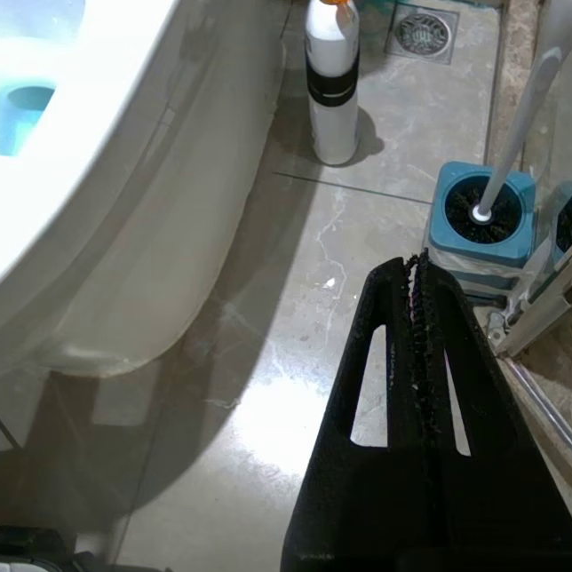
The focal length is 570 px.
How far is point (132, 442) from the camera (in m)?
0.674
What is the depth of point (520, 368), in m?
0.650
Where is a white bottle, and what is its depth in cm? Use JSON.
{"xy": [332, 13], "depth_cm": 56.1}
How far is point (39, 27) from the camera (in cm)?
49.2
